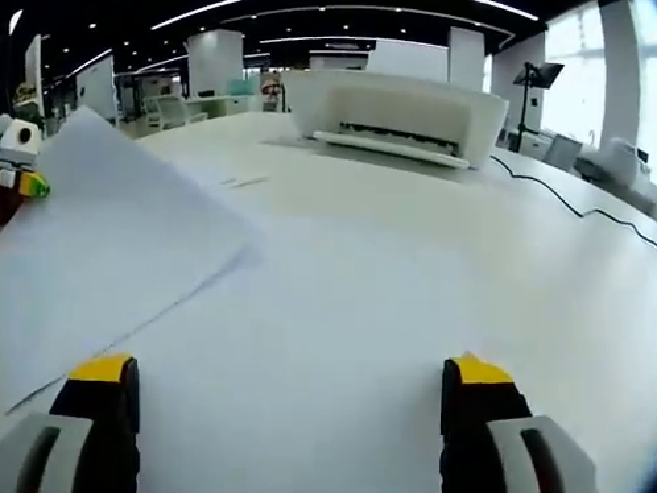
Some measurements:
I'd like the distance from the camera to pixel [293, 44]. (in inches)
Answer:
approximately 192.1 inches
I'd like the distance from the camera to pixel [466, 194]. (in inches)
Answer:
approximately 13.4 inches
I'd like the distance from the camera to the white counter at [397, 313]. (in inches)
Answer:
approximately 6.1 inches
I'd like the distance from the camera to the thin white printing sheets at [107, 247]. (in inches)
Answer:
approximately 7.0 inches
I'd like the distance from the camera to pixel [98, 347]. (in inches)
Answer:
approximately 4.0 inches
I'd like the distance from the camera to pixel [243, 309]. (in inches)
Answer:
approximately 5.7 inches
